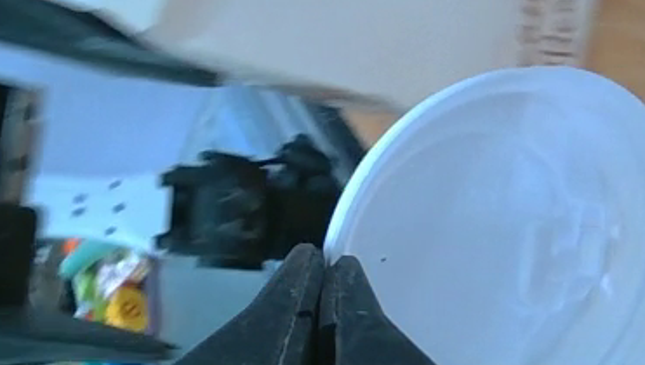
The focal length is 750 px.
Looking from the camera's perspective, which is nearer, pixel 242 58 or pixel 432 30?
pixel 242 58

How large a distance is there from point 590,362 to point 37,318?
18.2 centimetres

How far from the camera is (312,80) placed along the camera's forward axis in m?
0.353

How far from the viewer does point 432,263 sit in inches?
6.25

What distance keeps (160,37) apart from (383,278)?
18.9 centimetres

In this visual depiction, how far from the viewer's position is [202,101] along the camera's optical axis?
905mm

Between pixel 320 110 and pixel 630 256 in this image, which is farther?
pixel 320 110

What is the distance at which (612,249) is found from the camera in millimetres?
161

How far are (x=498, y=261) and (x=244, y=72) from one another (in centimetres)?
21.8

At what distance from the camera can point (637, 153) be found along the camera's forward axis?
154mm

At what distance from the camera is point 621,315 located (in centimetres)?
16.4

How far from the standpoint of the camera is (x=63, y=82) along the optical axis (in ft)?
2.681

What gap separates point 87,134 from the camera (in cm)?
86.4

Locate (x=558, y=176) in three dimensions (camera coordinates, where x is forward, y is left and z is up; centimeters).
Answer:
(15.6, -5.0, 0.1)

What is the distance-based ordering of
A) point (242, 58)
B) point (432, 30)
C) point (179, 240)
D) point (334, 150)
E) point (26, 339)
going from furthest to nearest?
point (334, 150)
point (179, 240)
point (432, 30)
point (242, 58)
point (26, 339)

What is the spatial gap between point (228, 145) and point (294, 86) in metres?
0.467

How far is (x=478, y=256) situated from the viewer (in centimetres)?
16.2

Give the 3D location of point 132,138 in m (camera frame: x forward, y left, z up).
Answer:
(0.891, 0.222, 0.053)

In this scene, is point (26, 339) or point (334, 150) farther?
point (334, 150)

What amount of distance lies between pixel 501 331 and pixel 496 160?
40 millimetres

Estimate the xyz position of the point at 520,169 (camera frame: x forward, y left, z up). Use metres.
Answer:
(0.156, -0.042, 0.003)

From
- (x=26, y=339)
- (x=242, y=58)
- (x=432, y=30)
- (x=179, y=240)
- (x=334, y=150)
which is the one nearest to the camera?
(x=26, y=339)
